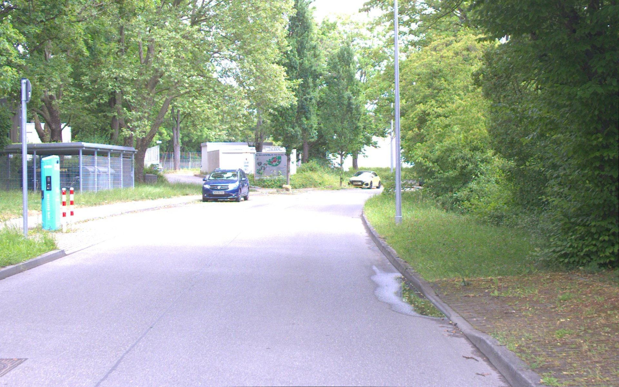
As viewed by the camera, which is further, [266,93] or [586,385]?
[266,93]

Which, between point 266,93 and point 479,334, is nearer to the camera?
point 479,334

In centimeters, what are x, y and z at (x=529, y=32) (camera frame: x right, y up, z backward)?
(270, 190, -1343)

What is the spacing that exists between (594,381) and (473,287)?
641 cm

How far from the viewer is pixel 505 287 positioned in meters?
13.5

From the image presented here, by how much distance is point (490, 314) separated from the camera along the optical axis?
1163 centimetres

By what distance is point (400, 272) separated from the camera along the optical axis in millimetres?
17273

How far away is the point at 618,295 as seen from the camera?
12109 mm

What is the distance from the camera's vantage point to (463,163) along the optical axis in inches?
1252

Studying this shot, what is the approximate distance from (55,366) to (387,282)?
24.8ft

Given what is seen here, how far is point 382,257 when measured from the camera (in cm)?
2003

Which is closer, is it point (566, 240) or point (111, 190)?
point (566, 240)

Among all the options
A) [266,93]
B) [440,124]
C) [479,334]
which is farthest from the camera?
[266,93]

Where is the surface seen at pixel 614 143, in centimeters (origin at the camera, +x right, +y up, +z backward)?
(380, 57, -1369)

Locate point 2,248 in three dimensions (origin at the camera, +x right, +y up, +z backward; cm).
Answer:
(-456, -88, -1652)

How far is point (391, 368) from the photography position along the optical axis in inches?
341

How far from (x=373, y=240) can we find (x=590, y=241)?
36.8 feet

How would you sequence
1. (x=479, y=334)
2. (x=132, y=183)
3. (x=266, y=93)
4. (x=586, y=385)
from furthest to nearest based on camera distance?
(x=266, y=93) → (x=132, y=183) → (x=479, y=334) → (x=586, y=385)

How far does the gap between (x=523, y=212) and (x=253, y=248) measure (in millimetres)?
7998

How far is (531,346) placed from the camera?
9060mm

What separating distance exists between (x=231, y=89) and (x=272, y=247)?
38.1 m

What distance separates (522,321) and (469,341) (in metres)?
1.01

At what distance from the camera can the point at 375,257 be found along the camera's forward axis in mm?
20010
